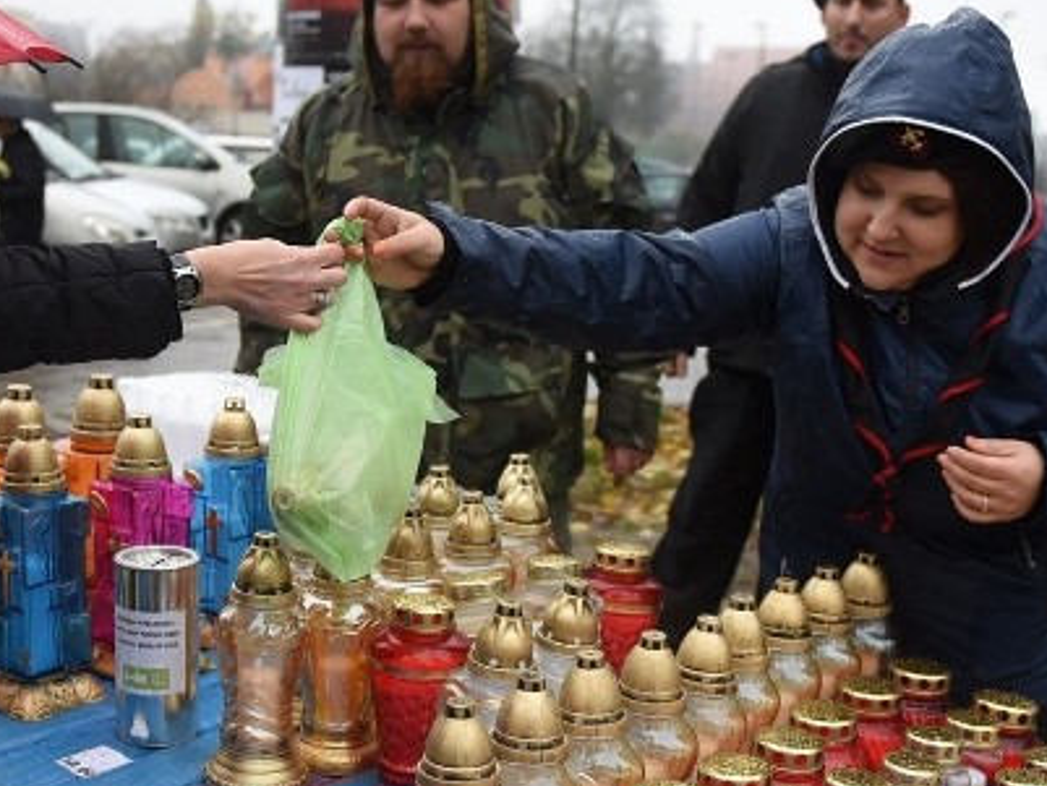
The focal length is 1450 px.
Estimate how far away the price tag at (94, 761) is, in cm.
232.0
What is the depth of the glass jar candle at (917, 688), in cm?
216.6
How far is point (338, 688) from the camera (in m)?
2.297
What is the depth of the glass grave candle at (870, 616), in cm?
234.8
